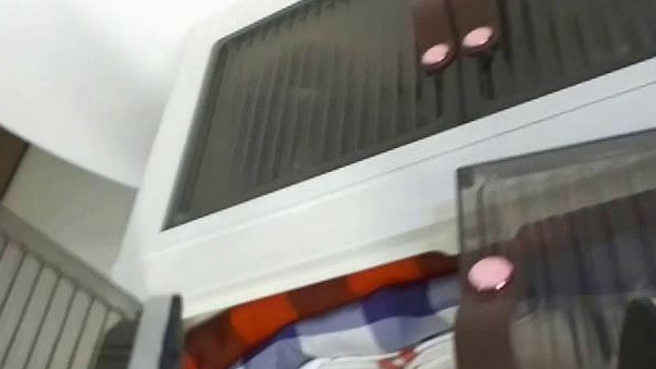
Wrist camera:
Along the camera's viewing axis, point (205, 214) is 49 centimetres out.
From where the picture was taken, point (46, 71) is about 76 centimetres away.
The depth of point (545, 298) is 40 centimetres.
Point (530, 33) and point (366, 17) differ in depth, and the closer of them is point (530, 33).
